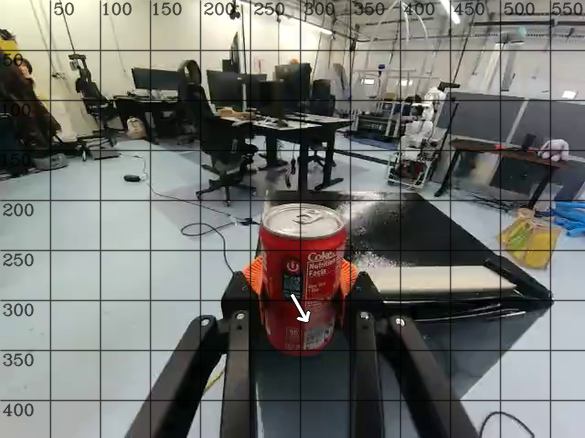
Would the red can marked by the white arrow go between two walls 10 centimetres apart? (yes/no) Yes
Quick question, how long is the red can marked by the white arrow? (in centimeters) 11.7 centimetres
